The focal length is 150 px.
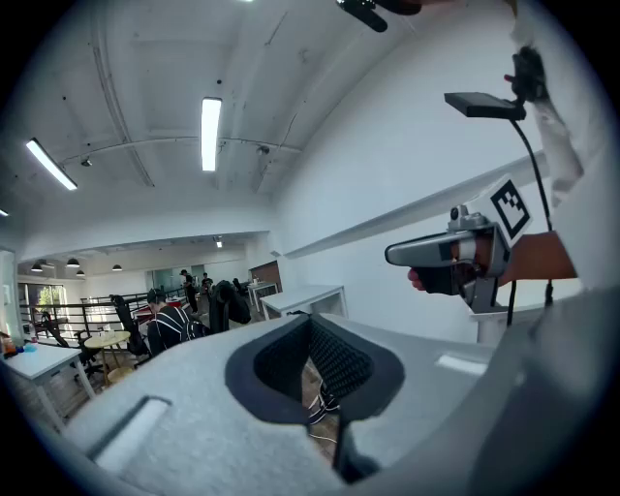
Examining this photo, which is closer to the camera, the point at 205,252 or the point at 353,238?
the point at 353,238

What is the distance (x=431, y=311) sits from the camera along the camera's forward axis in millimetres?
1084

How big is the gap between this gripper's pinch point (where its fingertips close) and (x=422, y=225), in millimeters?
1455

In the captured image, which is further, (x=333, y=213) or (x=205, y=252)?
(x=205, y=252)

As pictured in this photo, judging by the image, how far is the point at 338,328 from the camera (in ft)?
0.28

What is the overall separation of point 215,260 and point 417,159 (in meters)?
6.22

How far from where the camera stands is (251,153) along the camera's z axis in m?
2.35

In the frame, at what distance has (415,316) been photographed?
1222 mm

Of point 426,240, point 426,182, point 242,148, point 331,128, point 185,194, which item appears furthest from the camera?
point 185,194

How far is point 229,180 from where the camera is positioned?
115.84 inches

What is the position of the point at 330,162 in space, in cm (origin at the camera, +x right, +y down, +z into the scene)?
(28.5, -111.8, 179.8)

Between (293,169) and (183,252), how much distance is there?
4.96 m

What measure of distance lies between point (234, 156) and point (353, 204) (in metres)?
2.32

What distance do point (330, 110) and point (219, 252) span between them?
5.66m

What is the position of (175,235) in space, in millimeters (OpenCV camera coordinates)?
(-2707, -192, 2351)

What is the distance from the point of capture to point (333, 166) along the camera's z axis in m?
1.77

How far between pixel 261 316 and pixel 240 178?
3.51 m

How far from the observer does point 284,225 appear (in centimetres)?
317.8

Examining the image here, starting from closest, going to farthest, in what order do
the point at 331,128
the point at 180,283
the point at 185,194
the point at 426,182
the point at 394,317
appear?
the point at 426,182 → the point at 394,317 → the point at 331,128 → the point at 185,194 → the point at 180,283

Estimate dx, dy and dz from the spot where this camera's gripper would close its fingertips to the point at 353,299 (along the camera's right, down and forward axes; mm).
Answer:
(603, 713, 1827)

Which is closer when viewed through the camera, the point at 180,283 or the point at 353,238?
the point at 353,238

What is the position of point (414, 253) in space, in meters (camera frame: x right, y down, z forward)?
(0.117, 0.009, 0.143)

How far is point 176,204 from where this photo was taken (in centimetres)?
242.1

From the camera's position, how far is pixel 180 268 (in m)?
4.26

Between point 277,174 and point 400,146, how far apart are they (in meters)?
2.50

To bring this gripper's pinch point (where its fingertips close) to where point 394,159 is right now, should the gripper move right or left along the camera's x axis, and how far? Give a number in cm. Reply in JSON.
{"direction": "right", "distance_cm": 78.3}

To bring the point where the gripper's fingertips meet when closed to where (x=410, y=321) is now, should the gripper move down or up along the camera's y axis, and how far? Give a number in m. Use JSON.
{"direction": "down", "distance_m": 0.748}
